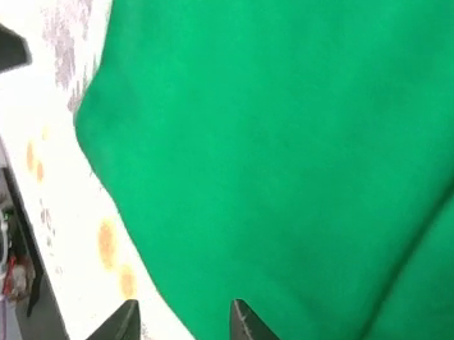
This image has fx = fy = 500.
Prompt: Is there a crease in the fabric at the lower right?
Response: Yes, there is.

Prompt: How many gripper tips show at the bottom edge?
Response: Two

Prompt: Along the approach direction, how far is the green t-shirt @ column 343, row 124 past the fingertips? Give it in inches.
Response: 1.9

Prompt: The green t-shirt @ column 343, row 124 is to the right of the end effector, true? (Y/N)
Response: Y

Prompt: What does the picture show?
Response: A large piece of green fabric lies on a white patterned surface, with dark gripper tips at the bottom edge and some blurry clutter at the left.

